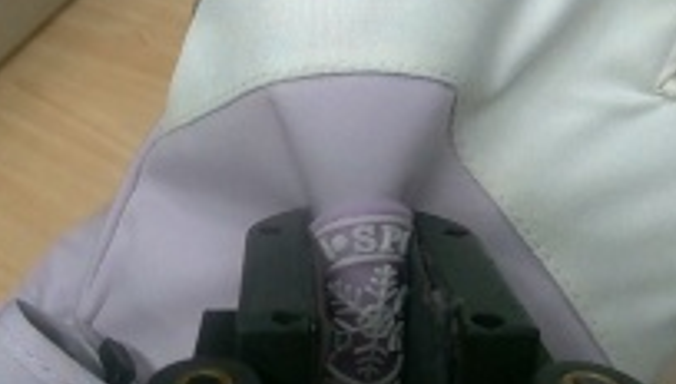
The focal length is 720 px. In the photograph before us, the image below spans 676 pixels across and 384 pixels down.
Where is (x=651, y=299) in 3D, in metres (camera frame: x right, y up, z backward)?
(0.057, -0.020, -0.135)

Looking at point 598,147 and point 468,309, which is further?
point 598,147

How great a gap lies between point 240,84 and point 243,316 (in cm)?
5.3

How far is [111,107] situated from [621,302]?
30.8 cm

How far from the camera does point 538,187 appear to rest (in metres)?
0.127

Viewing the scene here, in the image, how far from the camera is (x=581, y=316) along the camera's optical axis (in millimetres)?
134

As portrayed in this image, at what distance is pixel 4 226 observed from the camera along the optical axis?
0.334 m

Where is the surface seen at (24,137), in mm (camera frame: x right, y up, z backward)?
(-165, 29, -370)

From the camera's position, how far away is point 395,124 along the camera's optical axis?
106 mm

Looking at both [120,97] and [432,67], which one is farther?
[120,97]

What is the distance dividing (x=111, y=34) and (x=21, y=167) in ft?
0.340

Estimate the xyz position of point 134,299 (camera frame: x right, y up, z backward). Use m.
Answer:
(-0.045, -0.024, -0.155)

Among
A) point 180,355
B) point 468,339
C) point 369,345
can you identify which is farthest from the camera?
point 180,355

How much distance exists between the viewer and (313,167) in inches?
4.36

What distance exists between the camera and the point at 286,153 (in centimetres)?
11.9

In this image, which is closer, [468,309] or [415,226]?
[468,309]

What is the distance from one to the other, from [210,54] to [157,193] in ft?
0.116

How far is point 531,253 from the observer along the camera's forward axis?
12.9cm

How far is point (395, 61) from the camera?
0.350ft

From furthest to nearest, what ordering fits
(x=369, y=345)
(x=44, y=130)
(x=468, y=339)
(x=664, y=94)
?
(x=44, y=130), (x=664, y=94), (x=369, y=345), (x=468, y=339)

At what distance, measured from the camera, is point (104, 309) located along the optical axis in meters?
0.157
